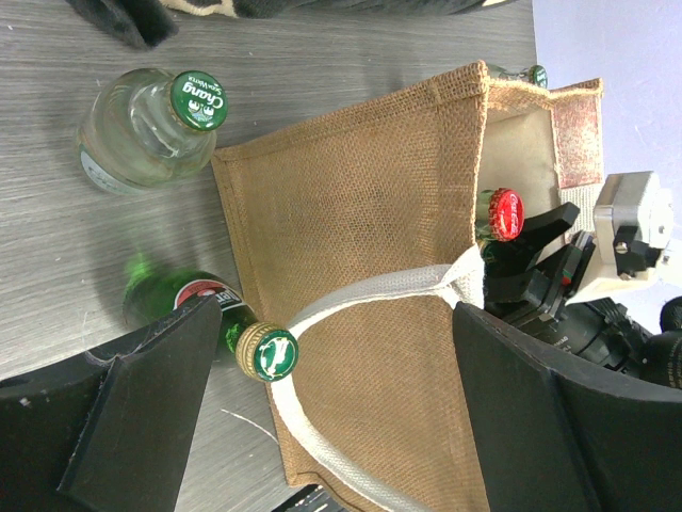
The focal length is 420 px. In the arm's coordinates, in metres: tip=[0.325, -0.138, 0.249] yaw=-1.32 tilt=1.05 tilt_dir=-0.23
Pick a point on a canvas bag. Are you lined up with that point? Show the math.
Canvas bag: pixel (356, 194)
Spot straight below the gripper: (190, 283)
Error right in the picture ~ 0.077 m
Error up in the picture ~ 0.055 m
Picture right, in the arm's axes = (cos(yaw), sin(yaw)) = (cos(-1.32), sin(-1.32)) = (0.248, -0.969)
Picture up, in the arm's axes = (-sin(yaw), cos(yaw)) = (0.969, 0.248)
Move = error right * picture right + error up * picture up = 0.077 * (0.248, -0.969) + 0.055 * (0.969, 0.248) = (0.072, -0.061) m
Target = tip + move = (0.325, -0.138) + (0.072, -0.061) = (0.397, -0.199) m
Distance to move = sqrt(0.072**2 + (-0.061)**2) = 0.094 m
Lined up (within 0.02 m)? 0.094 >= 0.02, so no
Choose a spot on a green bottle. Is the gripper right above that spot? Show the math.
Green bottle: pixel (263, 347)
Spot straight below the gripper: (190, 283)
Error right in the picture ~ 0.003 m
Error up in the picture ~ -0.025 m
Picture right, in the arm's axes = (cos(yaw), sin(yaw)) = (cos(-1.32), sin(-1.32)) = (0.248, -0.969)
Picture up, in the arm's axes = (-sin(yaw), cos(yaw)) = (0.969, 0.248)
Move = error right * picture right + error up * picture up = 0.003 * (0.248, -0.969) + (-0.025) * (0.969, 0.248) = (-0.023, -0.009) m
Target = tip + move = (0.325, -0.138) + (-0.023, -0.009) = (0.302, -0.147) m
Distance to move = sqrt((-0.023)**2 + (-0.009)**2) = 0.025 m
Lined up (within 0.02 m)? 0.025 >= 0.02, so no
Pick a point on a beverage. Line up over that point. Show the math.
Beverage: pixel (145, 136)
Spot straight below the gripper: (190, 283)
Error right in the picture ~ -0.039 m
Error up in the picture ~ 0.075 m
Picture right, in the arm's axes = (cos(yaw), sin(yaw)) = (cos(-1.32), sin(-1.32)) = (0.248, -0.969)
Picture up, in the arm's axes = (-sin(yaw), cos(yaw)) = (0.969, 0.248)
Move = error right * picture right + error up * picture up = -0.039 * (0.248, -0.969) + 0.075 * (0.969, 0.248) = (0.063, 0.056) m
Target = tip + move = (0.325, -0.138) + (0.063, 0.056) = (0.388, -0.082) m
Distance to move = sqrt(0.063**2 + 0.056**2) = 0.084 m
Already lined up (within 0.02 m)? 0.084 >= 0.02, so no
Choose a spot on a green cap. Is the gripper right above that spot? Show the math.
Green cap: pixel (197, 95)
Spot straight below the gripper: (190, 283)
Error right in the picture ~ -0.025 m
Error up in the picture ~ 0.088 m
Picture right, in the arm's axes = (cos(yaw), sin(yaw)) = (cos(-1.32), sin(-1.32)) = (0.248, -0.969)
Picture up, in the arm's axes = (-sin(yaw), cos(yaw)) = (0.969, 0.248)
Move = error right * picture right + error up * picture up = -0.025 * (0.248, -0.969) + 0.088 * (0.969, 0.248) = (0.079, 0.046) m
Target = tip + move = (0.325, -0.138) + (0.079, 0.046) = (0.404, -0.092) m
Distance to move = sqrt(0.079**2 + 0.046**2) = 0.091 m
Lined up (within 0.02 m)? 0.091 >= 0.02, so no
